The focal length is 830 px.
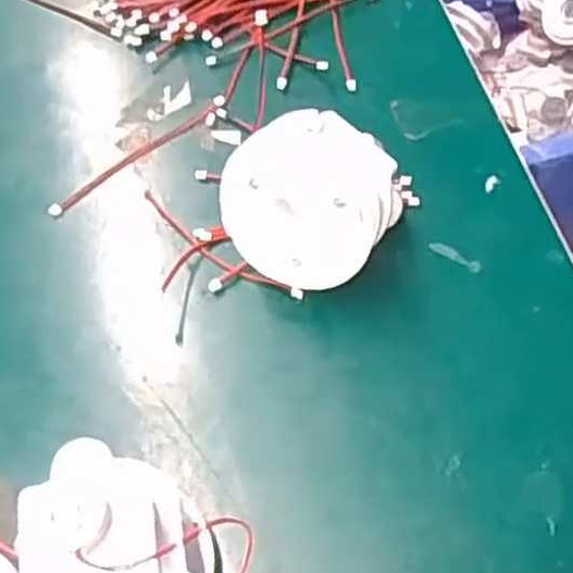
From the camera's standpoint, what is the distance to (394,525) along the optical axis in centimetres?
33.1

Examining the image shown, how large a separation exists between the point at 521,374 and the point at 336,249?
98mm

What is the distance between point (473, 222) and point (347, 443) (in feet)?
0.418

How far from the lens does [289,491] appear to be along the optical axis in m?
0.340

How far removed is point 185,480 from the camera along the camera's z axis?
0.346 metres

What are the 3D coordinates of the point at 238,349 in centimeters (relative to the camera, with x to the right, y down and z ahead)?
(-2.1, 2.8, 37.3)

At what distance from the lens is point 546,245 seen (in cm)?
38.9

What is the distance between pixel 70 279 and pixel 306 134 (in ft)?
0.463

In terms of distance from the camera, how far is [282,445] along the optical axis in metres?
0.350

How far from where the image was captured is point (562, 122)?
90.1 cm

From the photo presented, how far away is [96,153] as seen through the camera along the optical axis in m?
0.437

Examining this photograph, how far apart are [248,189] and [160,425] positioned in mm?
109

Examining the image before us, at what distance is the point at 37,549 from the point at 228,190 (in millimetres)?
163

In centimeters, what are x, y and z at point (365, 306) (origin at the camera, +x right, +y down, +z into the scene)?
(3.7, 0.9, 38.2)

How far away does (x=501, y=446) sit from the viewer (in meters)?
0.341

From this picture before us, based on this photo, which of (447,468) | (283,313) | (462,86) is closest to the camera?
(447,468)

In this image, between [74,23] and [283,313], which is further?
[74,23]

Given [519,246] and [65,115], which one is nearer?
[519,246]

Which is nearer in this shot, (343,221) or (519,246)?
(343,221)

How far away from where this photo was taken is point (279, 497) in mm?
339

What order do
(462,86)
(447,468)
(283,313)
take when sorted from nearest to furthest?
(447,468)
(283,313)
(462,86)

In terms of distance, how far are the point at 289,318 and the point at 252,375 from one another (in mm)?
32

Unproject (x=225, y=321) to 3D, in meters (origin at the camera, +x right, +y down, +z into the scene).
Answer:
(-0.028, 0.016, 0.381)
